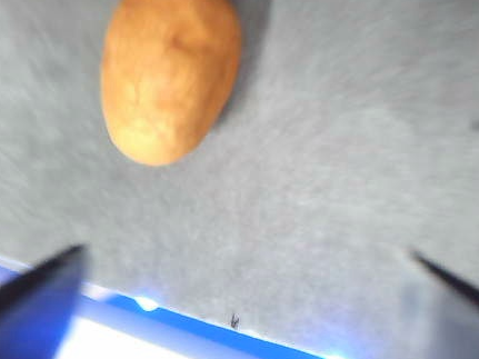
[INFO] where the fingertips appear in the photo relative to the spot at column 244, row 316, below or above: Above.
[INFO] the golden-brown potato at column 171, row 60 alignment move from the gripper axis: 33 mm left and 35 mm up.
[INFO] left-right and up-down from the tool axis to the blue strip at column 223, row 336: 15 mm left and 126 mm down.
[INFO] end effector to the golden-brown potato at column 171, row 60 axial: 98 mm.
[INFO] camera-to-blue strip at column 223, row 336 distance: 289 mm.
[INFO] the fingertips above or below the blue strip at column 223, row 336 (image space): Above.
